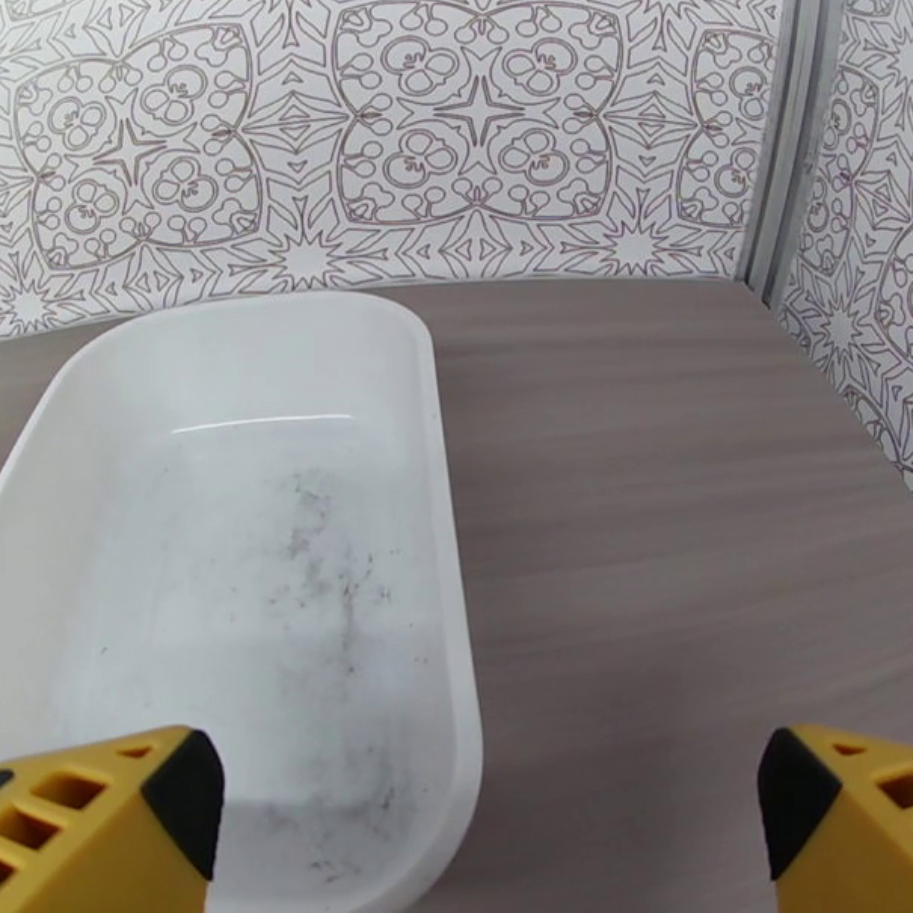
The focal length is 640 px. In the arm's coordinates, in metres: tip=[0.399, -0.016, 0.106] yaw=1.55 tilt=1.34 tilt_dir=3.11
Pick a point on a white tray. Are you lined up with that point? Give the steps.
White tray: pixel (215, 542)
Spot straight below the gripper: (506, 883)
Gap right in the picture ≈ -0.116 m
Gap up in the picture ≈ 0.121 m
Picture right, in the arm's axes = (cos(yaw), sin(yaw)) = (cos(1.55), sin(1.55)) = (0.021, 1.000)
Picture up, in the arm's axes = (-sin(yaw), cos(yaw)) = (-1.000, 0.021)
Move = gap right · picture right + gap up · picture up = -0.116 · (0.021, 1.000) + 0.121 · (-1.000, 0.021) = (-0.123, -0.113) m
New position = tip + move = (0.399, -0.016) + (-0.123, -0.113) = (0.276, -0.129) m
Distance to move = √((-0.123)² + (-0.113)²) = 0.167 m
Lined up (within 0.02 m)? 0.167 ≥ 0.02, so no
